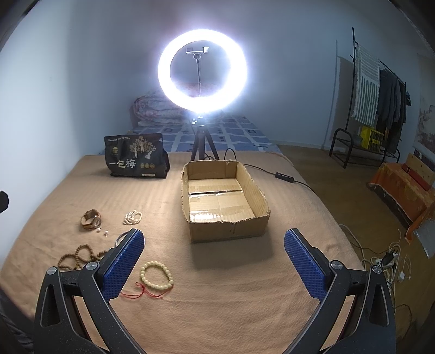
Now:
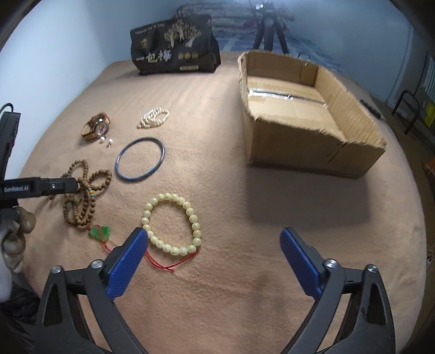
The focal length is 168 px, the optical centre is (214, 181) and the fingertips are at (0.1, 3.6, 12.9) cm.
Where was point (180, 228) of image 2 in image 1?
[161, 277]
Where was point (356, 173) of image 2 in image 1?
[258, 233]
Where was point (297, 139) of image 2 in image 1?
[209, 228]
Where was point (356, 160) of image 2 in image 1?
[251, 227]
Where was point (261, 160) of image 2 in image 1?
[197, 239]
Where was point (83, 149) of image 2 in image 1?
[83, 234]
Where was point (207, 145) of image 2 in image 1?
[168, 234]
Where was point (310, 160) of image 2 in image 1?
[223, 234]
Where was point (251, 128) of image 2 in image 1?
[188, 226]
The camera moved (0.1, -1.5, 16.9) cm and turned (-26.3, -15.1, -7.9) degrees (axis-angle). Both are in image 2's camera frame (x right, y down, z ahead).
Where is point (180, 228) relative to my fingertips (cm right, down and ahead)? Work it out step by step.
In image 1: (161, 277)
Lens distortion: too large to triangulate
Depth: about 15.0 cm
Right of the camera: about -3.2 cm
Down from the camera: about 4.5 cm
From the fingertips = (right, down, depth) - fingertips = (-3.2, 4.5, 15.0) - (0.1, 3.6, 12.9) = (-3.3, 0.9, 2.1) cm
Is that point where the fingertips would close? no
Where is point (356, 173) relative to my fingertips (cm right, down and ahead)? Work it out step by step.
In image 1: (258, 233)
Lens distortion: too large to triangulate
Depth: about 15.0 cm
Right of the camera: about 17.5 cm
Down from the camera: about -0.9 cm
From the fingertips = (right, down, depth) - fingertips = (17.5, -0.9, 15.0) - (0.1, 3.6, 12.9) = (17.4, -4.5, 2.1) cm
Is that point where the fingertips would close? no
